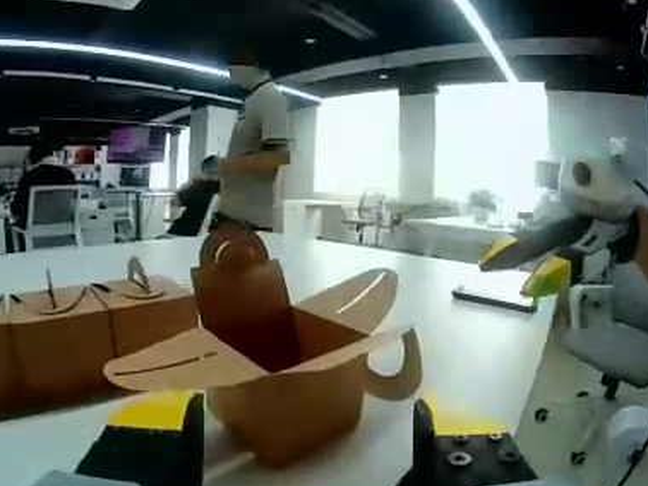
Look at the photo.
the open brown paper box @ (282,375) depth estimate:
0.21 m
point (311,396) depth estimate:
0.23 m
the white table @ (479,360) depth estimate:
0.40 m
